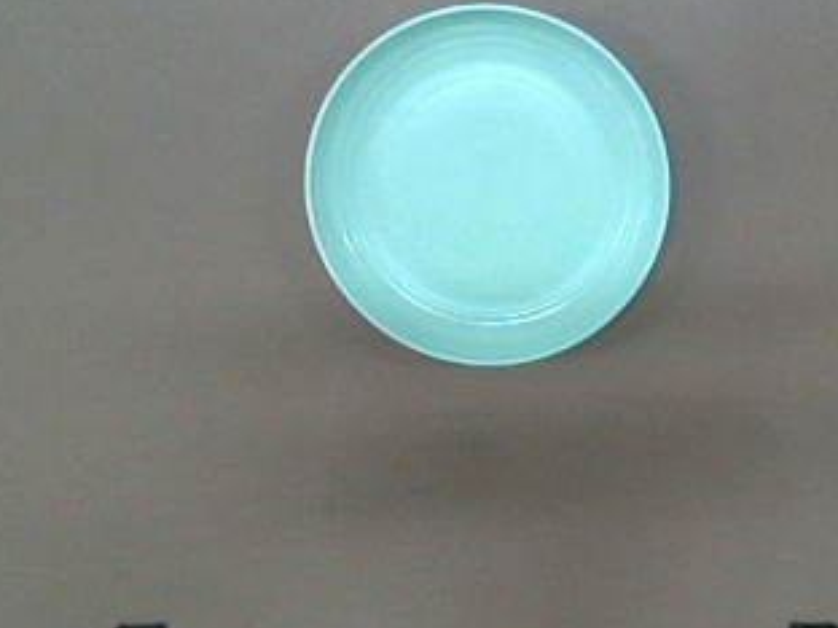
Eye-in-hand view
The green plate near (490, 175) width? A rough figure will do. My estimate is 20 cm.
